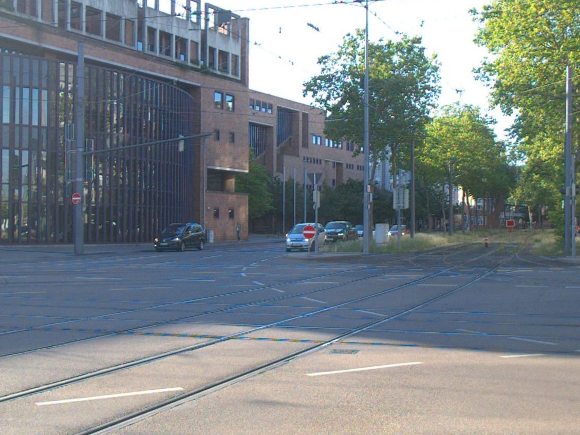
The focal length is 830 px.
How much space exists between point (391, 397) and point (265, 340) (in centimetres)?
421

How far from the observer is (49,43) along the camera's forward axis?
56.2 m

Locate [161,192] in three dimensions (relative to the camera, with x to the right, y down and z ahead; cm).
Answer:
(-963, -181, 6209)

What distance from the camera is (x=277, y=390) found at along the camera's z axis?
8.12 m

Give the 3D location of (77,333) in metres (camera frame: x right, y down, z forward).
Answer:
(-3.21, 1.67, 12.55)

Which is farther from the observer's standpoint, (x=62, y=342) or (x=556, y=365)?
(x=62, y=342)

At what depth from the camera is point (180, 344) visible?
1136 centimetres

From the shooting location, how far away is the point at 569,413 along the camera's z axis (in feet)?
23.2

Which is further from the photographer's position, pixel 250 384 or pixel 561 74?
pixel 561 74

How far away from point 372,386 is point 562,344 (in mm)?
4097

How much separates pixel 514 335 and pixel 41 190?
45538 millimetres

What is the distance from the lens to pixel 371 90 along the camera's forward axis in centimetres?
5270

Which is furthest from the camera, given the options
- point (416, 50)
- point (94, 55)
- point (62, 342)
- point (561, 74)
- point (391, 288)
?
point (416, 50)

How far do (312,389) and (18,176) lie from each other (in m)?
55.0

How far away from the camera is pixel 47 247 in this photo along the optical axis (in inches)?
2105

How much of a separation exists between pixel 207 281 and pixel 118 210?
34.6m

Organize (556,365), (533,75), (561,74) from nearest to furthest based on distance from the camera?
(556,365) < (533,75) < (561,74)

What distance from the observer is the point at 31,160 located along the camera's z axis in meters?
52.9

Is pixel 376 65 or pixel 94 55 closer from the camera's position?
pixel 376 65

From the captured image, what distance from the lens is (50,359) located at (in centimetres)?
1007

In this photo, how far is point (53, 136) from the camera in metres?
53.9

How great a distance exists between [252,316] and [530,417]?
827 centimetres

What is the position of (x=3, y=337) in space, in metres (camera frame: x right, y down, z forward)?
(-4.21, 1.68, 12.17)
